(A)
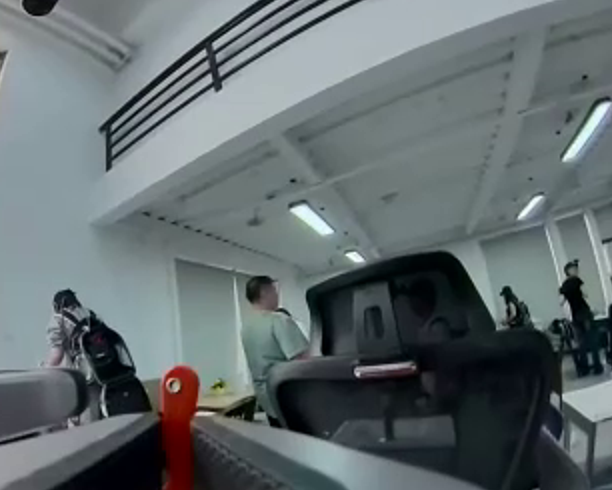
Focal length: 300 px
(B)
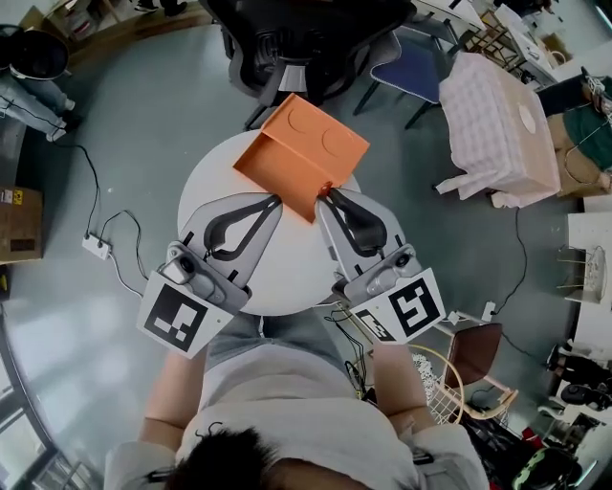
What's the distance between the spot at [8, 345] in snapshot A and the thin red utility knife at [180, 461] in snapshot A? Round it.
8 ft
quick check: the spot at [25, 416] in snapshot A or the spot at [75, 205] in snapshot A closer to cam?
the spot at [25, 416] in snapshot A
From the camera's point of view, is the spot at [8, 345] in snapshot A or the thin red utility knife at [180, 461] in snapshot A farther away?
the spot at [8, 345] in snapshot A
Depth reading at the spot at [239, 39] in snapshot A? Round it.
7 ft
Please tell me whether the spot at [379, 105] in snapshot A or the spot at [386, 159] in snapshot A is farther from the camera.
the spot at [386, 159] in snapshot A
